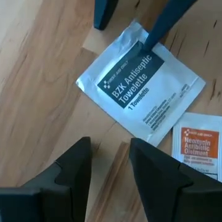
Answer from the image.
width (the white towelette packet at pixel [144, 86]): 56 millimeters
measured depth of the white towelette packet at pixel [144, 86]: 110 millimeters
